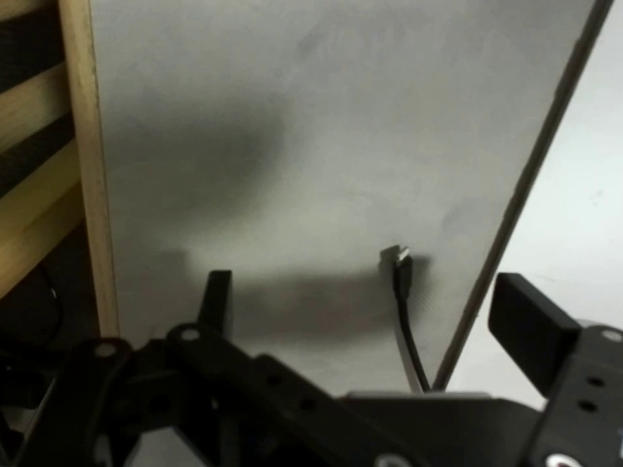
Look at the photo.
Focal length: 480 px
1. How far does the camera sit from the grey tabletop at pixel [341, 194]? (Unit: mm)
182 millimetres
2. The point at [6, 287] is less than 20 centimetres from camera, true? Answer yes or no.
No
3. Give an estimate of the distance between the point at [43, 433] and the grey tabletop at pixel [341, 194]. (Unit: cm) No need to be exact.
13 centimetres
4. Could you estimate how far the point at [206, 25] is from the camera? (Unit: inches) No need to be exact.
6 inches
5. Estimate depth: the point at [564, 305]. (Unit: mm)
207 millimetres
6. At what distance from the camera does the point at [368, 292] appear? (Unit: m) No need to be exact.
0.21 metres
